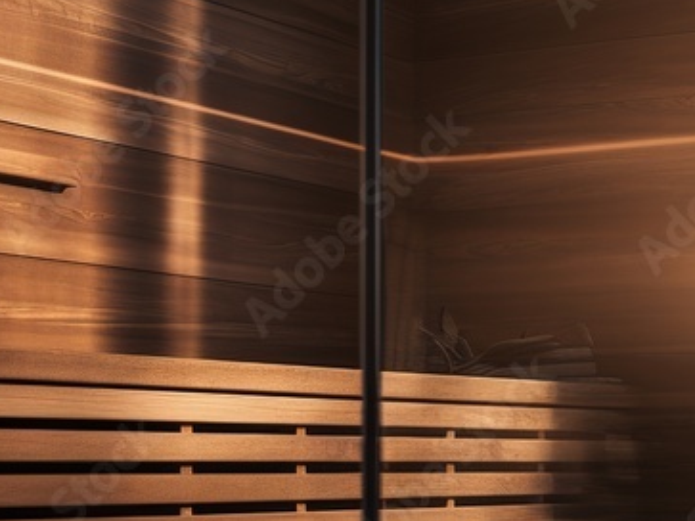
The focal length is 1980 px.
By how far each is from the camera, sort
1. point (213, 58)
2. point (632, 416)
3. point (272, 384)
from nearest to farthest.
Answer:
point (632, 416) < point (272, 384) < point (213, 58)

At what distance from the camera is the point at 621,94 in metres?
1.56

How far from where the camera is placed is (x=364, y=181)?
162 centimetres

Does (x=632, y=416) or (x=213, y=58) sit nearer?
(x=632, y=416)

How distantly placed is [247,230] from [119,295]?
351mm

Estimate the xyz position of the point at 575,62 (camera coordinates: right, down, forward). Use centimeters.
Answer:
(18, -16, 155)

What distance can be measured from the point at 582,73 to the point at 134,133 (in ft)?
8.03

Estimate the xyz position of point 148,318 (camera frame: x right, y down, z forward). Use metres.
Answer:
(-0.39, 0.11, 3.92)

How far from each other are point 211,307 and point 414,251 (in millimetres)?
2493

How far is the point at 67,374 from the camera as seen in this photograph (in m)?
2.96

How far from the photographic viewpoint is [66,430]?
2.96 metres

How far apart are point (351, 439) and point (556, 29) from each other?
184 cm

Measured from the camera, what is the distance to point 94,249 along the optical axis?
3838 millimetres

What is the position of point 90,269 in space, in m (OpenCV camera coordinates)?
(-0.48, 0.02, 3.82)

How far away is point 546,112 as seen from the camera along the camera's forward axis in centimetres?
158

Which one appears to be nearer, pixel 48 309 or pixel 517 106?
pixel 517 106

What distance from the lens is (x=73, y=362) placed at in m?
2.96

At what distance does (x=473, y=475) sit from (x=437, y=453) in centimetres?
8

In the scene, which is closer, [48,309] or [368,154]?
[368,154]

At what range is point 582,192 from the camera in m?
1.54

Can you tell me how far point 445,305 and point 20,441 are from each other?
143 centimetres

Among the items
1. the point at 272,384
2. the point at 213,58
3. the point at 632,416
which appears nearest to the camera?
the point at 632,416

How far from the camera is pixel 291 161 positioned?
4198 millimetres
